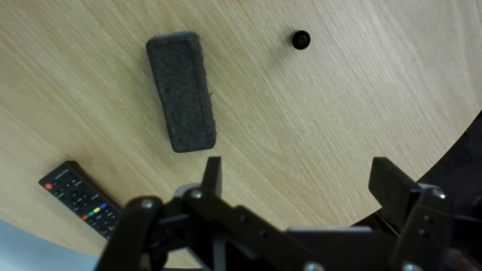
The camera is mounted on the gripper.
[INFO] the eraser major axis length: 0.127 m.
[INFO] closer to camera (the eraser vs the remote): The eraser.
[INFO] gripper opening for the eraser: 0.051 m.
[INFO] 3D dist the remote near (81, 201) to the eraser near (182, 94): 0.199 m.
